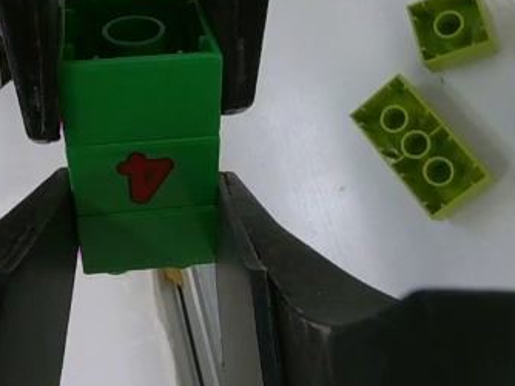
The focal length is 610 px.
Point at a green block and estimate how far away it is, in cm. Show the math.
Location: (429, 159)
Endpoints: (373, 95), (465, 201)
Apparent span = √((465 - 373)² + (201 - 95)²) = 140 px
True span ≈ 6.5 cm
Distance = focal length × true span / apparent span = 610 × 6.5 / 140 = 28.3 cm
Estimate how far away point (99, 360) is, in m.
0.391
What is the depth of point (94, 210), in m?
0.133
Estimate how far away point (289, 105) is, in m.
0.349
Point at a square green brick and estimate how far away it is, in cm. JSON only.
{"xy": [454, 31], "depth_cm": 29.1}
